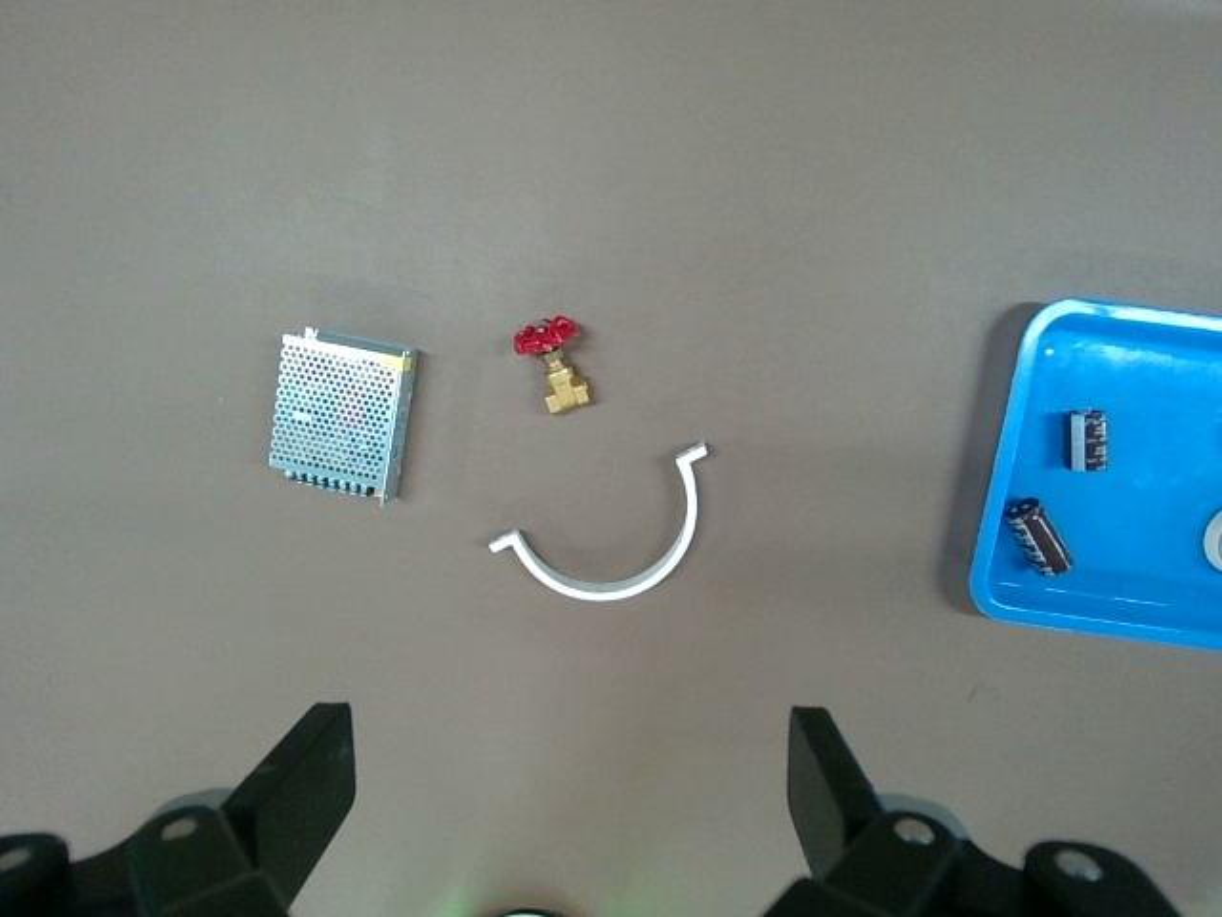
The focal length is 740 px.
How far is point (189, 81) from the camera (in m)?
0.594
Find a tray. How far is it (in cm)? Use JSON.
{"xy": [1131, 520], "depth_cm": 62.0}
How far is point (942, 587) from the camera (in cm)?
63.8
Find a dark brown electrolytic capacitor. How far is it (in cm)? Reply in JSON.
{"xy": [1028, 520], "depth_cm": 59.5}
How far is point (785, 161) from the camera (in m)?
0.585
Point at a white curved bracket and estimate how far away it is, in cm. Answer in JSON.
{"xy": [569, 587], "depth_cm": 62.9}
